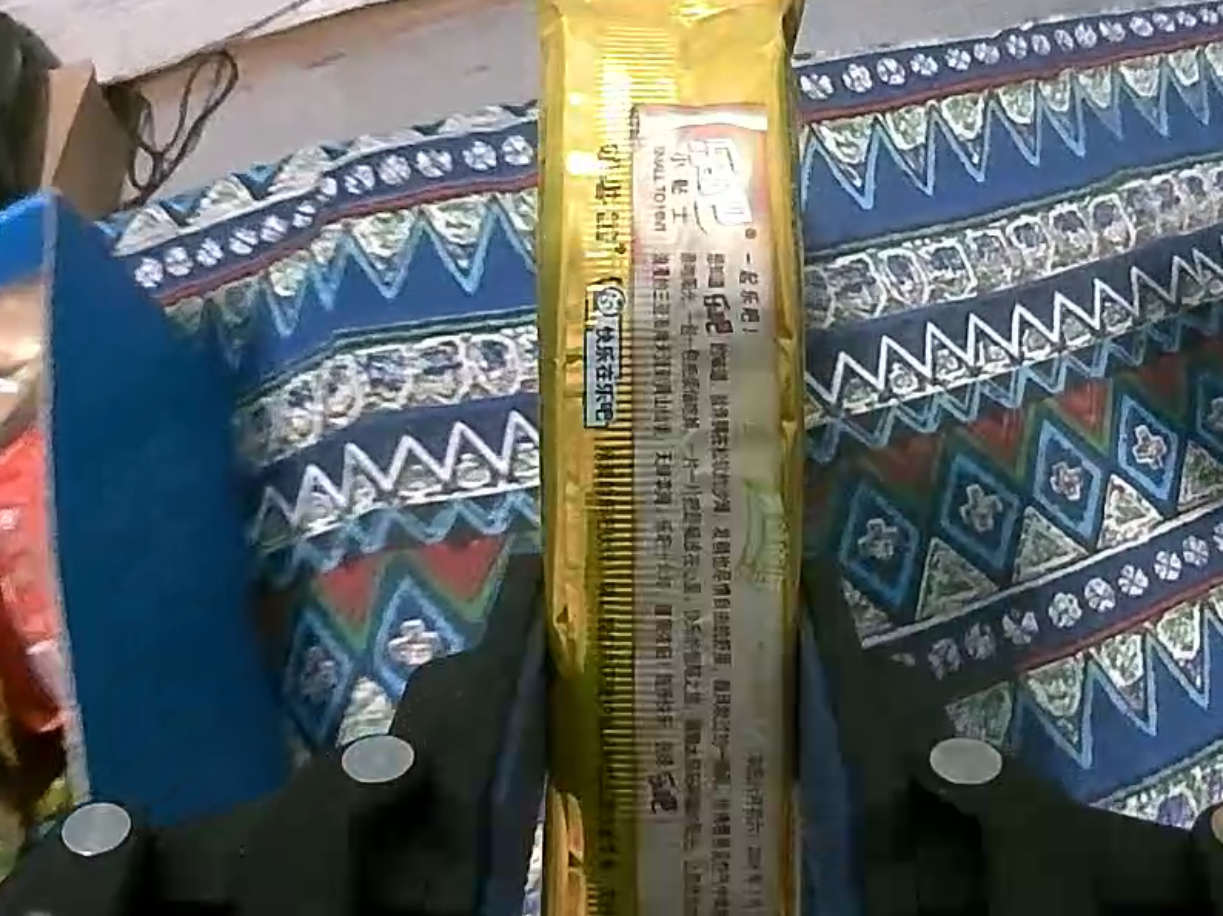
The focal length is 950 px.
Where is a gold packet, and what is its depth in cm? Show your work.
Position in the image: (670, 533)
Edges: (545, 606), (797, 608)
Span in the image = sqrt((797 - 545)^2 + (608 - 606)^2) = 252 px
Real span: about 2.9 cm
Distance from the camera = focal length * real span / span in the image = 950 * 2.9 / 252 = 10.9 cm
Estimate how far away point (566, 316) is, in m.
0.11
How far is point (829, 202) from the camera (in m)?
0.33
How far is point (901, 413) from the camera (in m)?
0.30
